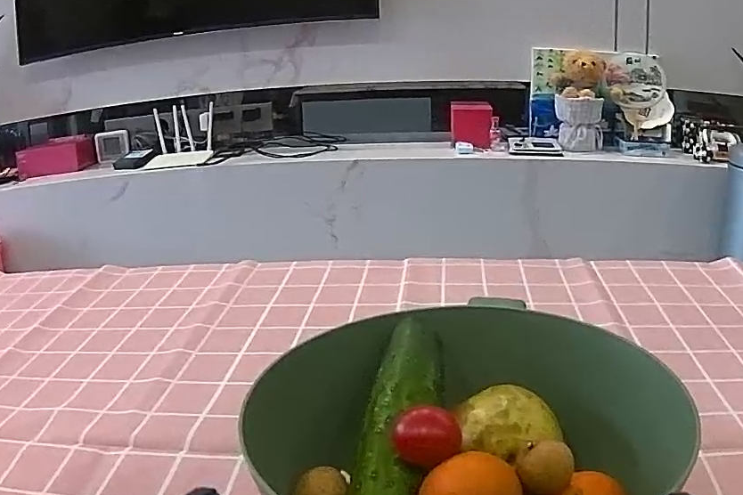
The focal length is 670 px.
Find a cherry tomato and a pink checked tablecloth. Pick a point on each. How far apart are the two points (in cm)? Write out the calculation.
Cherry tomato: at (425, 434), depth ≈ 27.8 cm
Pink checked tablecloth: at (98, 361), depth ≈ 48.1 cm
Gap across the image ≈ 27.0 cm
Depth gap = 48.1 - 27.8 = 20.3 cm
Straight-line distance = √(gap across the image² + depth gap²) = √(27.0² + 20.3²) = 33.8 cm
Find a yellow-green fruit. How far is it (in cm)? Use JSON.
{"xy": [510, 419], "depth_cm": 30.1}
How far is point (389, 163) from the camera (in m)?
1.722
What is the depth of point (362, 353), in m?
0.347
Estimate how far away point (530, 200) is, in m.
1.763
